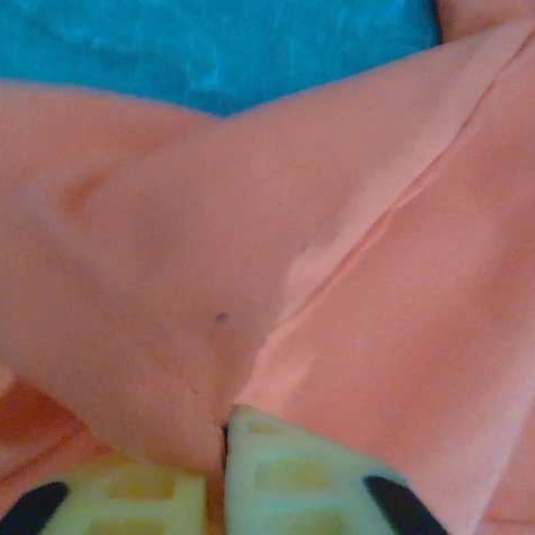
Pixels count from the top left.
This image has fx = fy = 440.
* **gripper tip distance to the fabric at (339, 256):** 7 cm.
